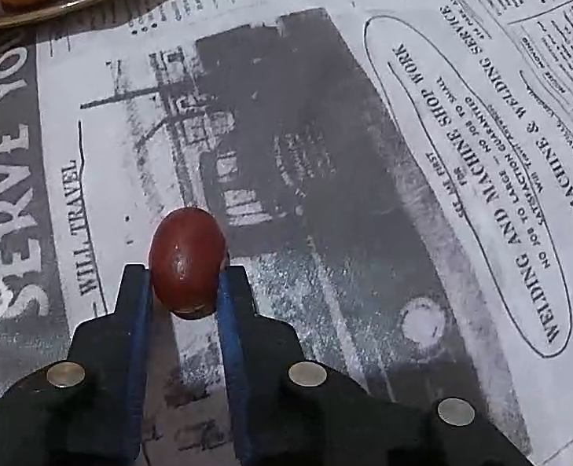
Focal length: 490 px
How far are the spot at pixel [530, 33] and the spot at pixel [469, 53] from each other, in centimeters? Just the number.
4
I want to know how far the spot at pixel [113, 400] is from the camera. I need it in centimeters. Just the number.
8
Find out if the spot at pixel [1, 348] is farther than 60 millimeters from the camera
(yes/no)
Yes.
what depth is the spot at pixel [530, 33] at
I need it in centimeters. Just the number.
17
